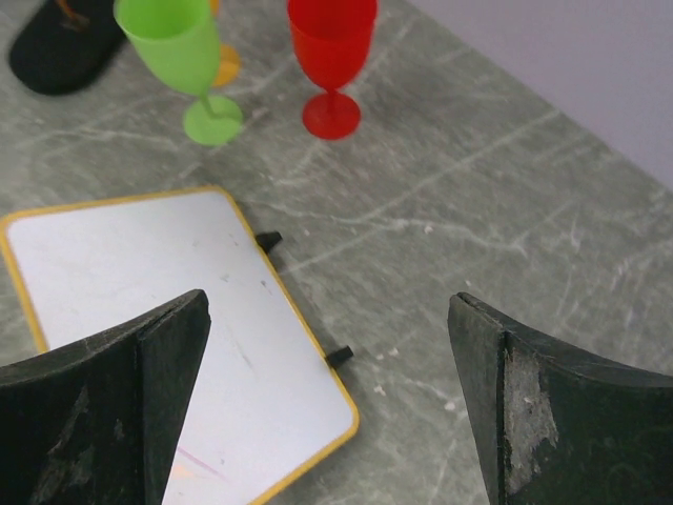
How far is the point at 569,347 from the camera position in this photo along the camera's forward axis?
3.73 inches

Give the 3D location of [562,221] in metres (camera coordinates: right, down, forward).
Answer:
(0.260, -0.034, 0.492)

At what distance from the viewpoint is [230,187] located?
49.7cm

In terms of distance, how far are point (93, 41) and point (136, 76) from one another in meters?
0.072

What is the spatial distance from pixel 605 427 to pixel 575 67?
546 millimetres

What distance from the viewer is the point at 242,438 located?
12.94 inches

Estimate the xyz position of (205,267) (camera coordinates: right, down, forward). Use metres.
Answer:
(-0.134, 0.018, 0.400)

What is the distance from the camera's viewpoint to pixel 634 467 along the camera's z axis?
62mm

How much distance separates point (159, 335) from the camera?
0.106 metres

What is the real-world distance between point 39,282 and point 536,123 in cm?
56.8

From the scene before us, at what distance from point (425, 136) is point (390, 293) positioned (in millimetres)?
211

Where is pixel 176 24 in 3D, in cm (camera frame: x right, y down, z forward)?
(-17.4, -23.2, 42.2)

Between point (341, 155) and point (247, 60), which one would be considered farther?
point (247, 60)

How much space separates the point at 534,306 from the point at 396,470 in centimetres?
22.8

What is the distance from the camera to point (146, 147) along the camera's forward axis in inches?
20.21

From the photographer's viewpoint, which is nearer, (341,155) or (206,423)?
(206,423)

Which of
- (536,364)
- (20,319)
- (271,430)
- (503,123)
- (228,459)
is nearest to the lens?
(536,364)

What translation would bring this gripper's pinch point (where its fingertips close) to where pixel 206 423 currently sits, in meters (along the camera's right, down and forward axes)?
(-0.105, 0.119, 0.172)

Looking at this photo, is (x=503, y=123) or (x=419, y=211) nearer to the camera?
(x=419, y=211)

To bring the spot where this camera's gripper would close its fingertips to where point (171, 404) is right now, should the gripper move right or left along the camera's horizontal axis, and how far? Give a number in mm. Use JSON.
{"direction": "left", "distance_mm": 45}

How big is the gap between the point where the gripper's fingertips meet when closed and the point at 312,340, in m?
0.275

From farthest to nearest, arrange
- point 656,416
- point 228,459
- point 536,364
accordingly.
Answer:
point 228,459, point 536,364, point 656,416

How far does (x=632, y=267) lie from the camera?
47.5 cm

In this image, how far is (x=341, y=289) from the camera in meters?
0.459

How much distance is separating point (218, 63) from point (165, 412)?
15.79 inches

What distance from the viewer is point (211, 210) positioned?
17.45 inches

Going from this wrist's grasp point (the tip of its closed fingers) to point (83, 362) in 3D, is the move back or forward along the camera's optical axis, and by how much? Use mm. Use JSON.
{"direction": "back", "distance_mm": 70}
